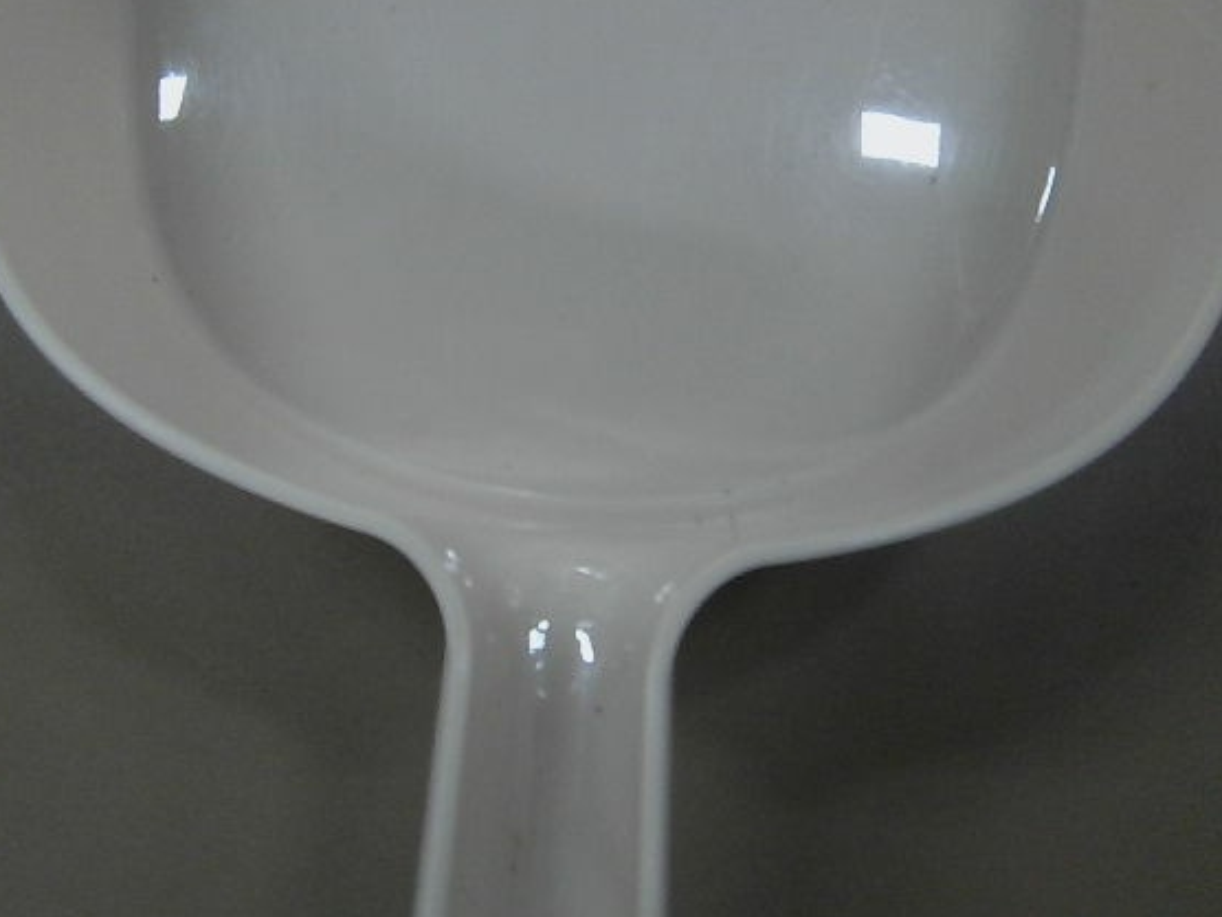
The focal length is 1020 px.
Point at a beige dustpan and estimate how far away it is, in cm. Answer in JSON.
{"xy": [625, 264], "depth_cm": 20.9}
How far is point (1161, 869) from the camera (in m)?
0.191
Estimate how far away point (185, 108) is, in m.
0.216
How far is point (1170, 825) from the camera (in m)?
0.192
